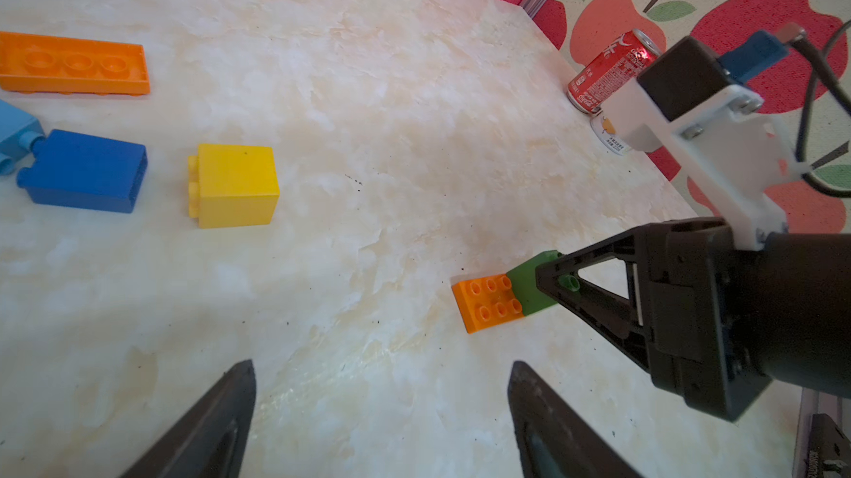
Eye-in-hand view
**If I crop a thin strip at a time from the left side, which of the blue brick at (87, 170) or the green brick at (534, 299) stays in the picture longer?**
the green brick

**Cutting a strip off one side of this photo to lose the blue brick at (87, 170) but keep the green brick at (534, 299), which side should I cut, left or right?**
left

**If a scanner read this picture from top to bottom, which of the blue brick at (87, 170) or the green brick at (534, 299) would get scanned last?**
the green brick

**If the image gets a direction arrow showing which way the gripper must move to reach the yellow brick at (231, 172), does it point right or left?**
left

